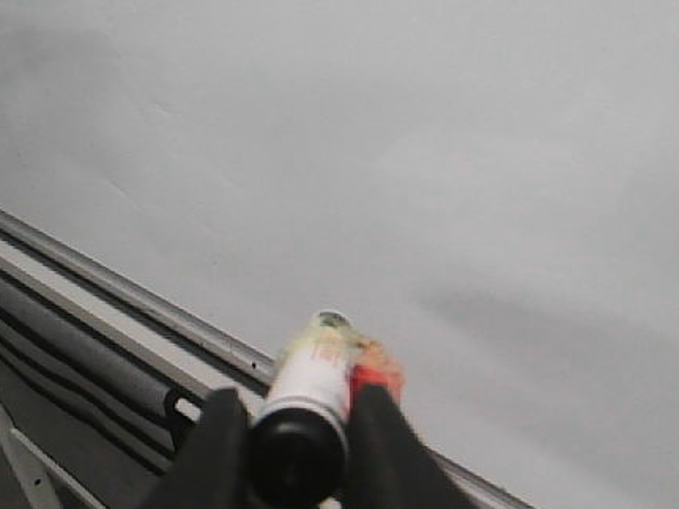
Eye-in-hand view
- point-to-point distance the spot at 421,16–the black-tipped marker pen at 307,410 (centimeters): 17.3
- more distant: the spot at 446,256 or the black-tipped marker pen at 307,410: spot at 446,256
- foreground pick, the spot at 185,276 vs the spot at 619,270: spot at 619,270
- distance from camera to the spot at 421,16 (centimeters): 24.6
